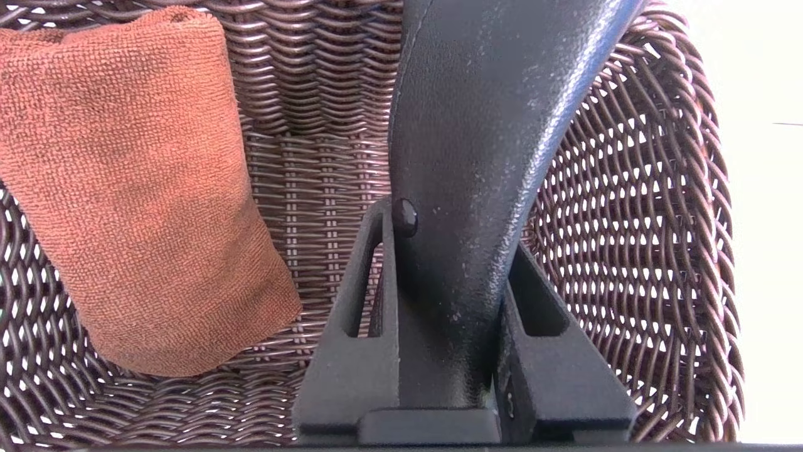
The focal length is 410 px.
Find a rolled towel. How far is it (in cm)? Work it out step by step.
Position in the image: (145, 207)
Edge pixels: (90, 29), (188, 375)
Span in the image = sqrt((188 - 90)**2 + (375 - 29)**2) = 360 px
True span ~ 12.3 cm
Depth = focal length * true span / span in the image = 410 * 12.3 / 360 = 14.0 cm
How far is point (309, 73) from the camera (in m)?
0.18
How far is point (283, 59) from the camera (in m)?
0.17
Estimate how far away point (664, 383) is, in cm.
17.0
